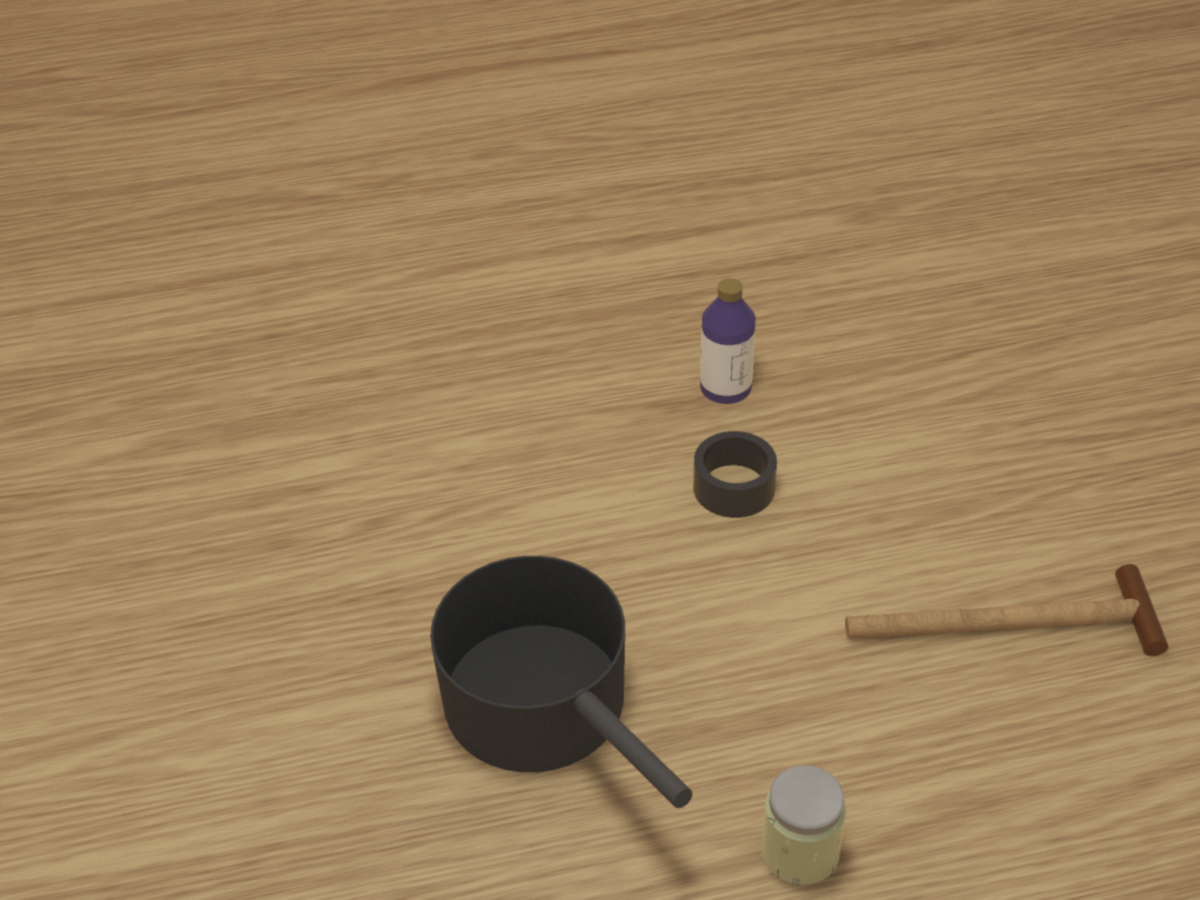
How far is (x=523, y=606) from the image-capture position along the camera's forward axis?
1.79m

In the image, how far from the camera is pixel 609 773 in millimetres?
1677

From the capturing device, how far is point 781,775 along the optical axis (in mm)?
1550

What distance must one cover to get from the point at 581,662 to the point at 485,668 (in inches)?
4.11

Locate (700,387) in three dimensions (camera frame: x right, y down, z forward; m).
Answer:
(0.128, -0.080, 2.084)

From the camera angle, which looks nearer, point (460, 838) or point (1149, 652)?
point (460, 838)

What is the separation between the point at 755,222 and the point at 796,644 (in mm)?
764

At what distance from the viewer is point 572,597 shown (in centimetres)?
176.5

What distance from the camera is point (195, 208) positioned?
2.39 meters

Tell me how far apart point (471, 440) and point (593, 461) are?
15.7 cm

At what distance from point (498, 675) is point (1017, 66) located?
143.1 centimetres

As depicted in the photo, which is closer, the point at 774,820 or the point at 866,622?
the point at 774,820

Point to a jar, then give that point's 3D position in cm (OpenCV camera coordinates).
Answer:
[803, 825], at (18.9, 34.8, 151.1)

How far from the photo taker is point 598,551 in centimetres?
189.4

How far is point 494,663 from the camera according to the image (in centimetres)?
177.6

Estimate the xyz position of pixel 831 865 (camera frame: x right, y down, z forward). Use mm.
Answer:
(223, 400, 1571)

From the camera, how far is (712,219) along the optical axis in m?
2.34
